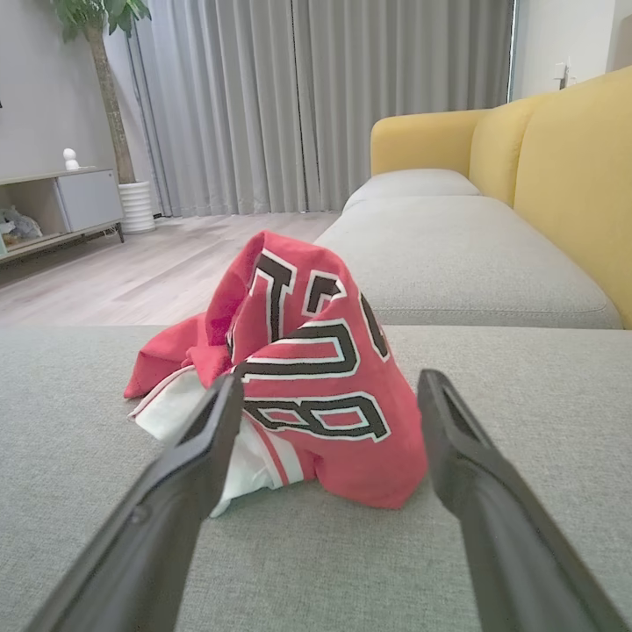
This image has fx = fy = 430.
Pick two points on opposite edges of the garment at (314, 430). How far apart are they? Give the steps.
Physical span ≈ 14.2 cm
Edges: (210, 305), (378, 506)
Apparent span = √((378 - 210)² + (506 - 305)²) = 262 px
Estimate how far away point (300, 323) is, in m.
0.191
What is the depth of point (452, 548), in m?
0.213
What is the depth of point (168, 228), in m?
3.389
